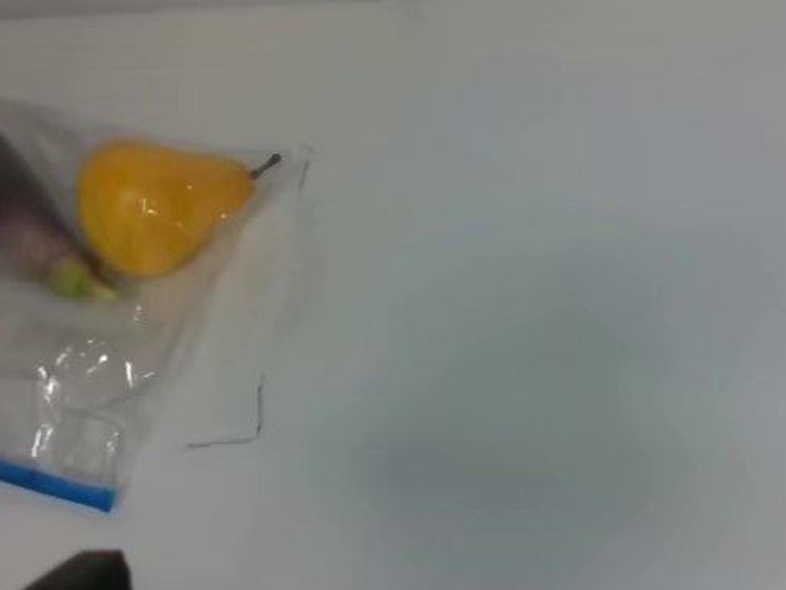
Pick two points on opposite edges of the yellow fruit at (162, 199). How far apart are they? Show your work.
Actual size ≈ 6.9 cm
Opposite edges: (147, 276), (172, 149)
Size in the image = √((172 - 147)² + (276 - 149)²) = 129 px
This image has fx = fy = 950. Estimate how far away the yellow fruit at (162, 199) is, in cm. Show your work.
Depth = focal length · actual size / size in the image = 950 · 6.9 / 129 = 50.8 cm
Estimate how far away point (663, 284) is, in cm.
49.5
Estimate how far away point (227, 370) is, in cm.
49.5
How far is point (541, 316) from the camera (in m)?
0.492
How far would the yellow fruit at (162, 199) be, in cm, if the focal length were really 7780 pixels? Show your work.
Depth = focal length · actual size / size in the image = 7780 · 6.9 / 129 = 416.1 cm
